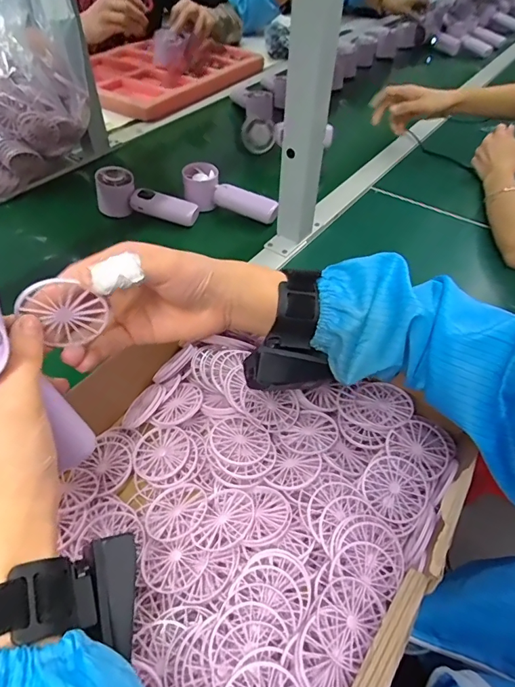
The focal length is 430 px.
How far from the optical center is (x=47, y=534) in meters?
0.230

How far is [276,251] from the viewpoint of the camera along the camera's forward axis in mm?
610

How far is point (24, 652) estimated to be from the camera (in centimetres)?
19.1

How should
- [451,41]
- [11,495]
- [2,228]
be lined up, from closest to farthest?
[11,495]
[2,228]
[451,41]

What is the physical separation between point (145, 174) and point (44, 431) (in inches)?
46.34

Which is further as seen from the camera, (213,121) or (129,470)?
(213,121)

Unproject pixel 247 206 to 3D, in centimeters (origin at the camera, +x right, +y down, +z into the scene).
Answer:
(-1.5, -20.4, 64.9)

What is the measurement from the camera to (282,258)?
1.988 ft

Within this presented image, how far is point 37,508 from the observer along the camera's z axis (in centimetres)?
22.8

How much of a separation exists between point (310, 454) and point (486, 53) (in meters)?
1.500

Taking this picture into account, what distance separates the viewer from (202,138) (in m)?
1.107

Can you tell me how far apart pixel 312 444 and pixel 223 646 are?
6.28 inches

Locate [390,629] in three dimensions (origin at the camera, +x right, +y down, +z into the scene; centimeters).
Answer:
(7.9, 17.0, 25.8)

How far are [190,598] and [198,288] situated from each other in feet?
0.701

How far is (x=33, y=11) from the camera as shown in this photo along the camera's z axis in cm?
64.7

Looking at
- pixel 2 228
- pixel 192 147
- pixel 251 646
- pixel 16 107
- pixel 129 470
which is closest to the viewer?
pixel 251 646

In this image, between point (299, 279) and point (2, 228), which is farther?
point (2, 228)

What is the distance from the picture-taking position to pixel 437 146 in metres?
0.844

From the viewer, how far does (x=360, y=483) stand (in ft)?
1.144

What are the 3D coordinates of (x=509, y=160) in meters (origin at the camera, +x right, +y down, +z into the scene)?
(0.436, -0.317, 0.751)

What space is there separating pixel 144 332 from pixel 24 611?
0.593 ft

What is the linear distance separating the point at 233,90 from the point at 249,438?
0.846m

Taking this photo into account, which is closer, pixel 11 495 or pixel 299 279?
pixel 11 495
